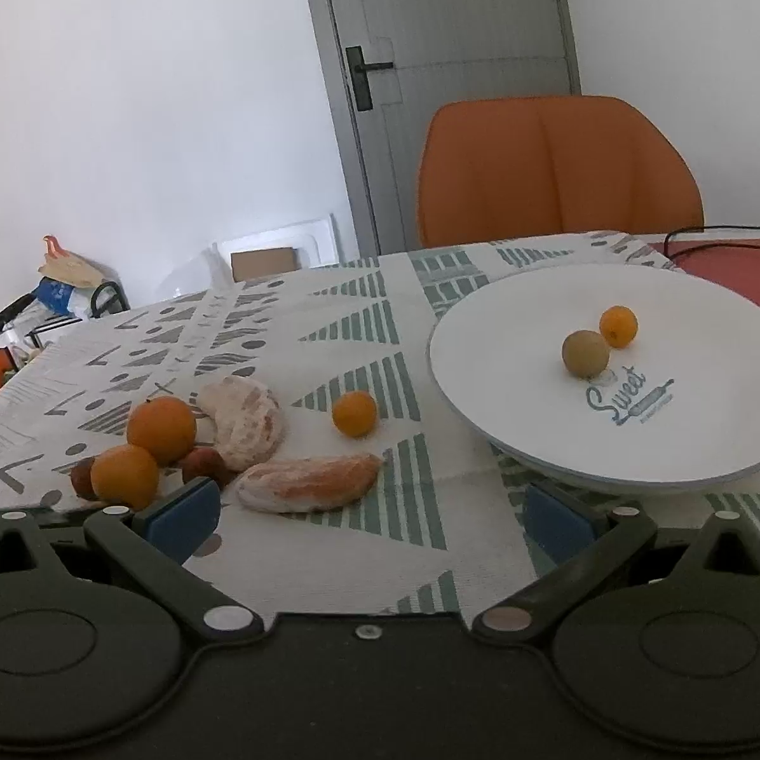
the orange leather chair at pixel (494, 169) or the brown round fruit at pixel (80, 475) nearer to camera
The brown round fruit
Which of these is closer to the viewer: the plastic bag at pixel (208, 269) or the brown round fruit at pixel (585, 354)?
The brown round fruit
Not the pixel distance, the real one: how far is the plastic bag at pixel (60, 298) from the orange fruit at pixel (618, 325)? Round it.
191 cm
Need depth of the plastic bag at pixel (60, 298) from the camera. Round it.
157 cm
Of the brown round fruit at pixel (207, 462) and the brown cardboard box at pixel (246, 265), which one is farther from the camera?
The brown cardboard box
